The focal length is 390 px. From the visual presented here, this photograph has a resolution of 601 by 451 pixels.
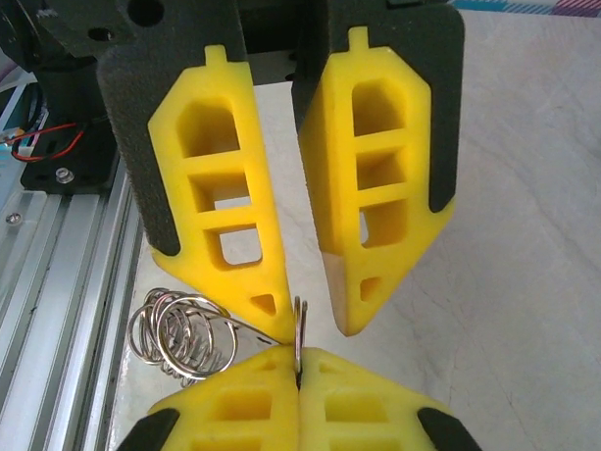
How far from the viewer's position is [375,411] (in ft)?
0.23

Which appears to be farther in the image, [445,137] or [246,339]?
[246,339]

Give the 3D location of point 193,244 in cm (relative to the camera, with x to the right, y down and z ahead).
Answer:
(-2.2, 0.4, 7.7)

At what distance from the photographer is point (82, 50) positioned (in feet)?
0.29

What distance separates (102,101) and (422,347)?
33.0 centimetres

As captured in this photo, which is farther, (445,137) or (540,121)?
(540,121)

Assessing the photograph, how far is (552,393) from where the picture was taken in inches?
10.33

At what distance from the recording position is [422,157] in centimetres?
7.9

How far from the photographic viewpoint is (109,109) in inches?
2.67

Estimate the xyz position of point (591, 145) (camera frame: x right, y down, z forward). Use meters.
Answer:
(0.316, -0.087, 0.420)

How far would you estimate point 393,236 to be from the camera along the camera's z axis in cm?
8.8

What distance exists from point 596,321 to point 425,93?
0.32 m

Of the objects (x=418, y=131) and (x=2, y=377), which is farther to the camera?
(x=2, y=377)

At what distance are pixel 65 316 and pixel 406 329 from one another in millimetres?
237

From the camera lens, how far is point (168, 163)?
0.07m

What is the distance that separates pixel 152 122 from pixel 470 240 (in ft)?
1.03

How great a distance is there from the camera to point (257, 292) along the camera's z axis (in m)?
0.08

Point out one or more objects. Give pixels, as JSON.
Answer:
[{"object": "keyring", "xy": [297, 325]}]
